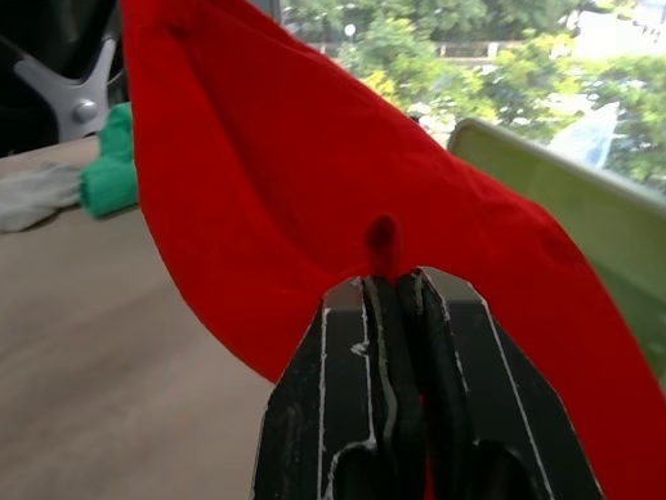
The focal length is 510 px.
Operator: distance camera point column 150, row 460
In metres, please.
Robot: 0.34 metres
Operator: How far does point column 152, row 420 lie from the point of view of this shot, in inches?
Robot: 14 inches
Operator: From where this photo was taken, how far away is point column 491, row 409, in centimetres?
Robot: 6 centimetres
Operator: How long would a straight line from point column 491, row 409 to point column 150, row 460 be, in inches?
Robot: 13 inches
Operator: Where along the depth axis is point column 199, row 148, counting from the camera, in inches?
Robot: 6 inches
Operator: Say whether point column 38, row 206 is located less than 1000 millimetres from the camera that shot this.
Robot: Yes
